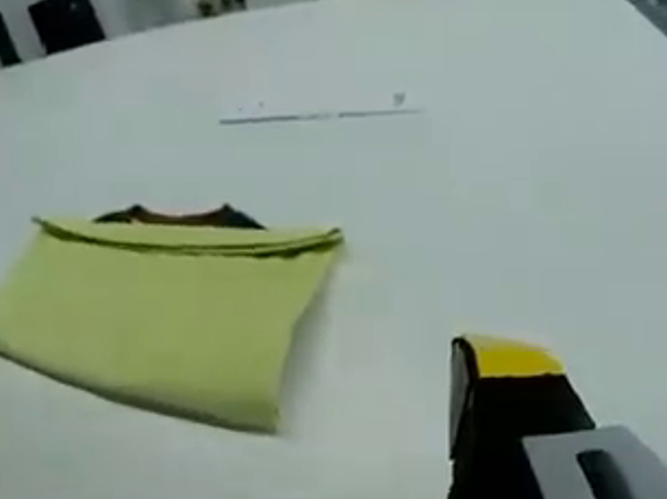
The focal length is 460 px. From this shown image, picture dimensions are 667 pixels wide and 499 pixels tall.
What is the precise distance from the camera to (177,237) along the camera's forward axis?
43.7cm

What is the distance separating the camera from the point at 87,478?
266mm

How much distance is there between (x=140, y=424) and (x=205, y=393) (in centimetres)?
5.4

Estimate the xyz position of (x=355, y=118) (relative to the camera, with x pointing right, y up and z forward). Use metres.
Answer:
(0.030, 0.163, 0.566)

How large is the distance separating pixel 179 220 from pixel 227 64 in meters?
0.47

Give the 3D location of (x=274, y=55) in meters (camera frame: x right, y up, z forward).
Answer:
(-0.100, 0.357, 0.791)

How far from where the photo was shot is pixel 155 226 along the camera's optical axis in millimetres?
458

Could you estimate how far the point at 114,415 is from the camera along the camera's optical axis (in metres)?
0.31

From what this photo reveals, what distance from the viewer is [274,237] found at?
0.41 m

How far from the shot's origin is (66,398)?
1.043 ft

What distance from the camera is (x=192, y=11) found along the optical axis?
3.20m

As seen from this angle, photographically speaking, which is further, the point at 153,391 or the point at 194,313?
the point at 194,313

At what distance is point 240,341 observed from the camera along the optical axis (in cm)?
34.5

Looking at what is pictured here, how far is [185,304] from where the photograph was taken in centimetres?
37.9

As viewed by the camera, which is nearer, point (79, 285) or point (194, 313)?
point (194, 313)

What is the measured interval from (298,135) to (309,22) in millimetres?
475

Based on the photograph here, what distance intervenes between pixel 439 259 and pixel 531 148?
18.1cm

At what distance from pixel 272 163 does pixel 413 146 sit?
16.4 cm

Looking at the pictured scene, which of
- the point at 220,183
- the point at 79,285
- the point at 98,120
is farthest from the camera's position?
the point at 98,120

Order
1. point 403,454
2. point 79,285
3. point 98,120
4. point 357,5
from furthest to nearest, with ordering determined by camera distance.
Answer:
point 357,5
point 98,120
point 79,285
point 403,454

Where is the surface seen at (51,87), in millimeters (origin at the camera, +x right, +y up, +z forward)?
(-728, 406, 978)

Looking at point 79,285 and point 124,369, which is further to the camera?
point 79,285

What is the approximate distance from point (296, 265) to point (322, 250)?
0.089ft
